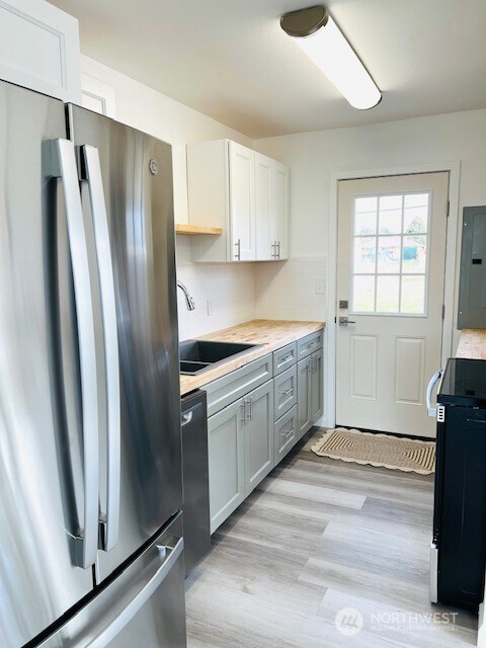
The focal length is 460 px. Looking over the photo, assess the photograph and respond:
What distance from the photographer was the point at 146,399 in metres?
1.22

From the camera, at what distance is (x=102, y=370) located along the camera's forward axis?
1.02m

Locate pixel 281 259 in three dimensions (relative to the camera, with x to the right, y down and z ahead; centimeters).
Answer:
(32, -54, 384)

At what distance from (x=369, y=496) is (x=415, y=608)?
919mm

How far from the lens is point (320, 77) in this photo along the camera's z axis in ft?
8.23

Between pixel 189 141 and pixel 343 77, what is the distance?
3.63 feet

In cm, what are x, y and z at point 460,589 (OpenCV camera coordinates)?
(89, 109, 189)

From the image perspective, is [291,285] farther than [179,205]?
Yes

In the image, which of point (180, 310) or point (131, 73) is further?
point (180, 310)

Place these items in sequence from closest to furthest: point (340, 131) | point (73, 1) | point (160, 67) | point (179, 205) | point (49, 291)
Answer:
1. point (49, 291)
2. point (73, 1)
3. point (160, 67)
4. point (179, 205)
5. point (340, 131)

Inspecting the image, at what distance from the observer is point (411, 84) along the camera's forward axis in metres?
2.70

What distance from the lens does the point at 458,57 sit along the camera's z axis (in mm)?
2318

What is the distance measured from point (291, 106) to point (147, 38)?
125cm

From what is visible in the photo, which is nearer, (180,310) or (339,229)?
(180,310)

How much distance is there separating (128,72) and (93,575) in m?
2.36

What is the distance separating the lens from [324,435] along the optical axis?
3.81 m

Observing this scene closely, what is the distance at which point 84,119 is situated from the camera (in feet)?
3.19

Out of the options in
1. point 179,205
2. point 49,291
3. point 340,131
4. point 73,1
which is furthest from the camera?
point 340,131

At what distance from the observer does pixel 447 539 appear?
189cm

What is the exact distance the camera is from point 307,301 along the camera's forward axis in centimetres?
392

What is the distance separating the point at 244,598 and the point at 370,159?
3.09 m

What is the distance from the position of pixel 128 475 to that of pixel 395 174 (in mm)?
3145

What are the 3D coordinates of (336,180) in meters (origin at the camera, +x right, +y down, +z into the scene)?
(0.75, -1.15, 3.70)
